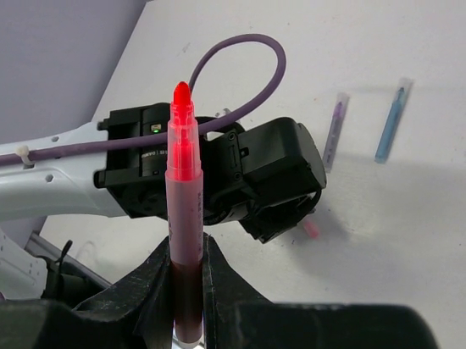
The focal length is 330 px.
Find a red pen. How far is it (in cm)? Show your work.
Location: (184, 171)
Edge pixels: (168, 216), (202, 214)
Apparent span = √((202 − 168)² + (216 − 214)²) = 34 px
Real span ≈ 1.0 cm
Depth = focal length × real span ÷ apparent span = 330 × 1.0 ÷ 34 = 9.7 cm
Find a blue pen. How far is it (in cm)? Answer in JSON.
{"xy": [396, 108], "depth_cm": 42.5}
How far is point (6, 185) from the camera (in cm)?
24.3
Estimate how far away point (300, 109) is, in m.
0.515
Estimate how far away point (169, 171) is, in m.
0.093
